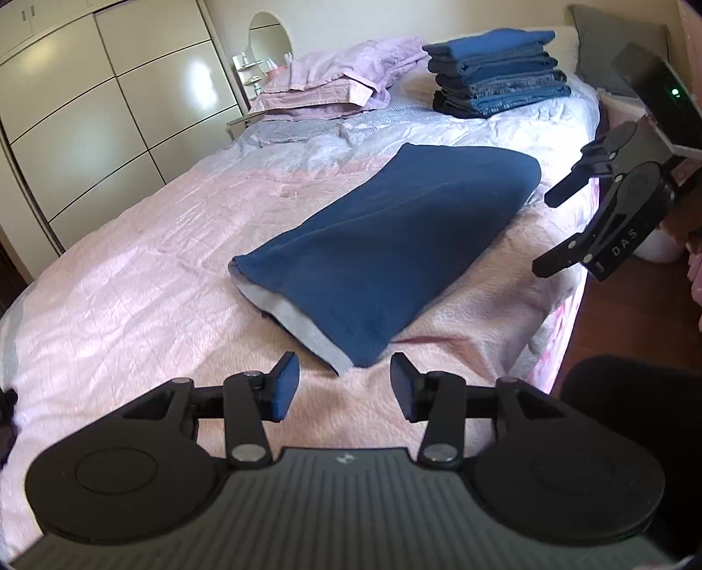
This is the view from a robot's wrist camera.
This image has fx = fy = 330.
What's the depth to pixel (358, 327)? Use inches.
Roughly 9.0 inches.

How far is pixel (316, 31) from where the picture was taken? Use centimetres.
It's about 141.8 centimetres away.

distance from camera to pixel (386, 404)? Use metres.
Its depth is about 0.191 metres.

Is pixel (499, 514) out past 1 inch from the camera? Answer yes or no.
yes

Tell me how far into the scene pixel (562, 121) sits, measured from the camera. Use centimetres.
52.2 centimetres.

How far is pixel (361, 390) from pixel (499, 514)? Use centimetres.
It comes to 16.6 centimetres.

